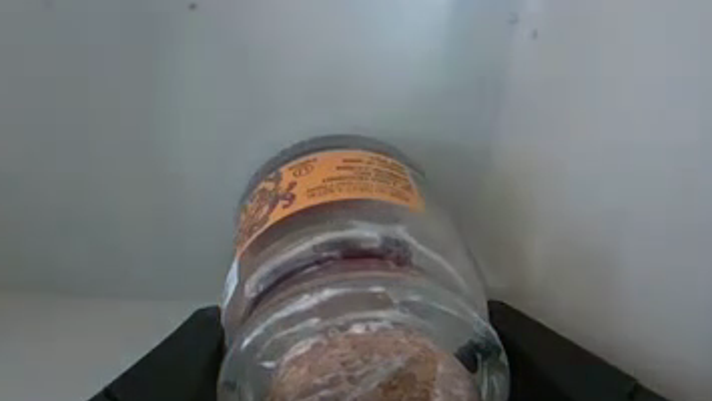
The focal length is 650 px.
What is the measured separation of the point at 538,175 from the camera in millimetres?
142

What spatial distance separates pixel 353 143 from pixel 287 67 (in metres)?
0.020

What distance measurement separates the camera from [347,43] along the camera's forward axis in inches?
4.84

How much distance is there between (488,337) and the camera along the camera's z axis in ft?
0.264

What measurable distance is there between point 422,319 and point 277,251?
23 mm

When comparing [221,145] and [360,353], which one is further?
[221,145]

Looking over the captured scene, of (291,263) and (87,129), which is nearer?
(291,263)

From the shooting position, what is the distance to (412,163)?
12.4cm

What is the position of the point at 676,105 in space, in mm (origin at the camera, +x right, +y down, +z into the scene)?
(64, -19, 139)

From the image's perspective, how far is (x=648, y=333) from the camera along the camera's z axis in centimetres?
16.4

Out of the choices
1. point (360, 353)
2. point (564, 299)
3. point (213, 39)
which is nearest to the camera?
point (360, 353)

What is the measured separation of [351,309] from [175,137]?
6.8cm

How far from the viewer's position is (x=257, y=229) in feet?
0.321

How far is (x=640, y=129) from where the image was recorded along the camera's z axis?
0.461ft

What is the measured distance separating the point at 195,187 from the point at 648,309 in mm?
110

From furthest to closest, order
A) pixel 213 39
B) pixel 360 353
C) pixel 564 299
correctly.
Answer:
pixel 564 299 → pixel 213 39 → pixel 360 353

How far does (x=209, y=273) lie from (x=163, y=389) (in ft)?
0.225

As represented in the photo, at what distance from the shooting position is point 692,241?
15.4 cm

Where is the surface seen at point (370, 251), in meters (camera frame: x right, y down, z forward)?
(0.002, 0.007, 0.085)

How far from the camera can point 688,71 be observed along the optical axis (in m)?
0.137

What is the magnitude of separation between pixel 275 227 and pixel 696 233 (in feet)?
0.346

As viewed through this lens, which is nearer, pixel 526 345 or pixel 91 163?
pixel 526 345

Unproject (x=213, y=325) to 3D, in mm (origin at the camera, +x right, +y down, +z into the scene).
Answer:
(-21, 19, 95)
